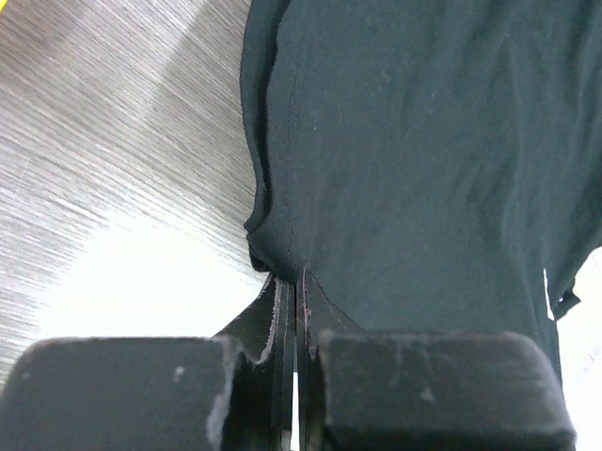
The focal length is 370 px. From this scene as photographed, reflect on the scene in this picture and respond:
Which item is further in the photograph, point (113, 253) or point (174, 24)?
point (113, 253)

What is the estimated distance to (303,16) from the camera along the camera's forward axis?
8.46 inches

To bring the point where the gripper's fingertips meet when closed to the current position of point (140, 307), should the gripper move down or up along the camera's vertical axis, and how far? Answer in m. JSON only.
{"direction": "down", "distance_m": 0.033}

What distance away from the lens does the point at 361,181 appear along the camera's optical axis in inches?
10.33

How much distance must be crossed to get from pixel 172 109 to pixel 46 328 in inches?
5.74

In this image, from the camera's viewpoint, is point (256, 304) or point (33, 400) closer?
point (33, 400)

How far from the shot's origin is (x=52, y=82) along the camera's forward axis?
0.18 m

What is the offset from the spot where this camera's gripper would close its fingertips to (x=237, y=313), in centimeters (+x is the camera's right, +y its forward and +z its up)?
(-4.4, 12.3, -4.5)

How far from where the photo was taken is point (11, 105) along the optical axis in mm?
172

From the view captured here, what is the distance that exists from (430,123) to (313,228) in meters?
0.12

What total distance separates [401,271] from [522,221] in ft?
0.50

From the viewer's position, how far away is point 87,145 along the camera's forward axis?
192 mm

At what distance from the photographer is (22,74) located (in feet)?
0.56

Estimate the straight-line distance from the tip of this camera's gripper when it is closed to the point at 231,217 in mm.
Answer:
108

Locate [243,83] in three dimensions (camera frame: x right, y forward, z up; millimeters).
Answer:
(-33, 207, 81)

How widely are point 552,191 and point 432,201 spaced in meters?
0.16

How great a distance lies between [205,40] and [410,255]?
0.22 m

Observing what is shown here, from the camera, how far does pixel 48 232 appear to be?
196 millimetres

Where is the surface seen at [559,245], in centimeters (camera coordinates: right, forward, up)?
(29.2, 41.5, -2.1)

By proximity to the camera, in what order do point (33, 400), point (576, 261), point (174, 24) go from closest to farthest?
point (33, 400) → point (174, 24) → point (576, 261)

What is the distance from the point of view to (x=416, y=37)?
9.79 inches

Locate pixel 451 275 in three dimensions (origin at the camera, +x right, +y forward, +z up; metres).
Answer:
(0.140, 0.346, -0.045)

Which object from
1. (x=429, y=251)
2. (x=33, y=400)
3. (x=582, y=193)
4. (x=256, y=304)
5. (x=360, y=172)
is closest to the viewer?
(x=33, y=400)

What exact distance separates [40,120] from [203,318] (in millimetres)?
154

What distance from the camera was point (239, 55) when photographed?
214 mm

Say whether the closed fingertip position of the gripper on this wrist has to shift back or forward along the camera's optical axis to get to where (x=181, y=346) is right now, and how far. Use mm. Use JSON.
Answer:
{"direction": "back", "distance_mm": 115}

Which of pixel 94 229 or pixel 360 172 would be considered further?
pixel 360 172
